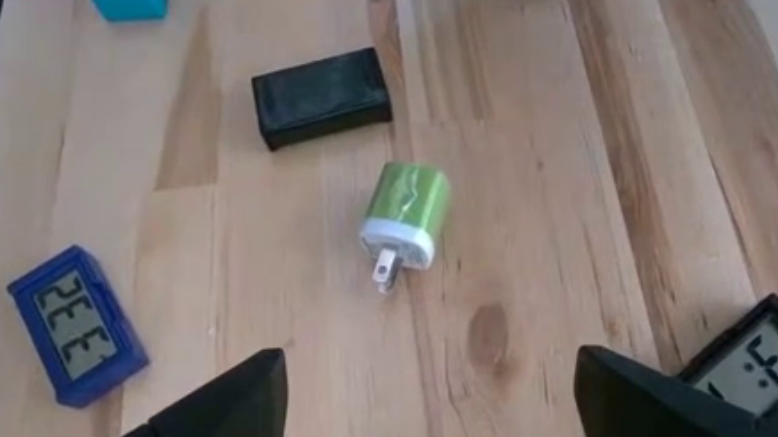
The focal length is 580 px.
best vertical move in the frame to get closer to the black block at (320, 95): up
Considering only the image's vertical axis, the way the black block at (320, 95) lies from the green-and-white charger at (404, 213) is up.
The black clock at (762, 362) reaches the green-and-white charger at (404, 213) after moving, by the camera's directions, 0.134 m left, 0.057 m up and 0.016 m forward.
